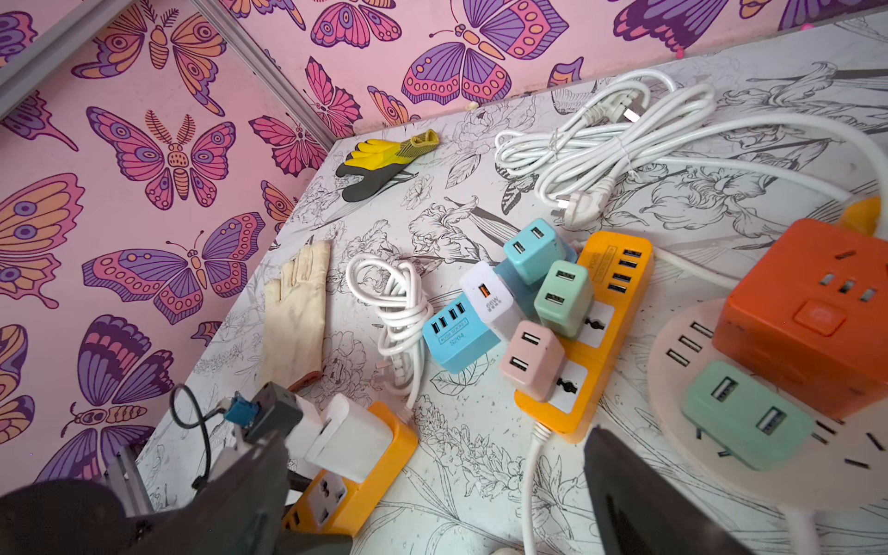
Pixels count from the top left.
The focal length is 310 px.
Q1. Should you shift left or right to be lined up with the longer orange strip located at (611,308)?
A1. Right.

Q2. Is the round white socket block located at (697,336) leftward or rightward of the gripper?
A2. Right.

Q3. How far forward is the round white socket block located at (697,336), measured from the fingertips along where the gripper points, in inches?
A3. 4.2 in.

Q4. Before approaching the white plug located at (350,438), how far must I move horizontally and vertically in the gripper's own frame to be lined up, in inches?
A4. Left by 2.6 in, then down by 4.7 in.

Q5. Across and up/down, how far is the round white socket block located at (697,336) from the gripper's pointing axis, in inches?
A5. Right by 6.7 in, then down by 1.5 in.

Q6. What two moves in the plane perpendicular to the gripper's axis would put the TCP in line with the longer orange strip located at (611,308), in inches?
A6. Right by 5.2 in, then down by 1.6 in.

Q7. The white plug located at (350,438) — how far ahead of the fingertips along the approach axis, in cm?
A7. 9.5 cm.

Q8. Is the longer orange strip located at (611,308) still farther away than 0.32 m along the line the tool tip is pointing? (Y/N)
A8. N.

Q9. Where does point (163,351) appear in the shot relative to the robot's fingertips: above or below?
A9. Above.

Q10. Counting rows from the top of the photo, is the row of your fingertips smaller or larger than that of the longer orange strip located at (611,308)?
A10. Larger.

